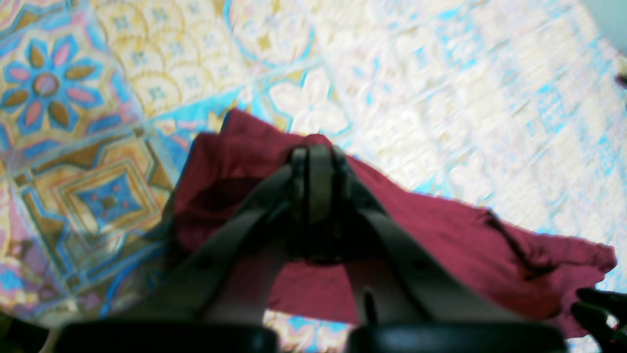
### Camera distance of the t-shirt at pixel (440, 236), in millimeters? Answer in JSON.
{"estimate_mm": 310}

### Tell me the distance from the camera to the patterned table at pixel (73, 97). In millimeters, please. Answer in JSON.
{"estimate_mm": 183}

### what depth is the spot at pixel (367, 85) at
In millimeters, please. Answer in JSON.
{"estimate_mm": 295}

### Please tell me whether the spot at pixel (513, 26) or the spot at pixel (39, 254) is farther from the camera. Answer in JSON.
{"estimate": "spot at pixel (513, 26)"}

